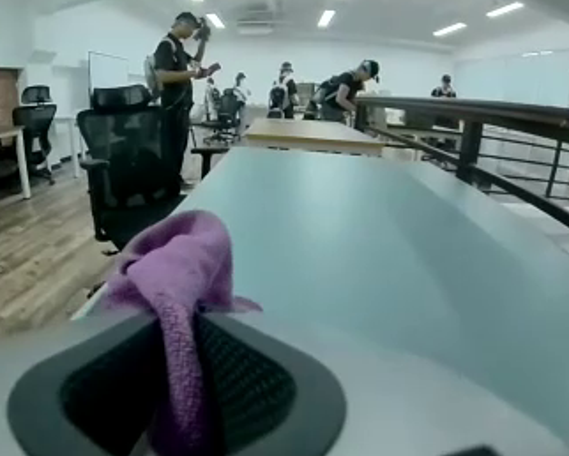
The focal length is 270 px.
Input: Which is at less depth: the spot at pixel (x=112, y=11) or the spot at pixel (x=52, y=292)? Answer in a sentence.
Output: Looking at the spot at pixel (x=112, y=11) and the spot at pixel (x=52, y=292), the camera sits closer to the spot at pixel (x=52, y=292).
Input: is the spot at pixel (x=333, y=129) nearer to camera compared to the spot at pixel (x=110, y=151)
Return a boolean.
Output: false
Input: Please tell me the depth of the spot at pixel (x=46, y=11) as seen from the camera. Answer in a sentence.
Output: The distance from the camera to the spot at pixel (x=46, y=11) is 5.0 feet.
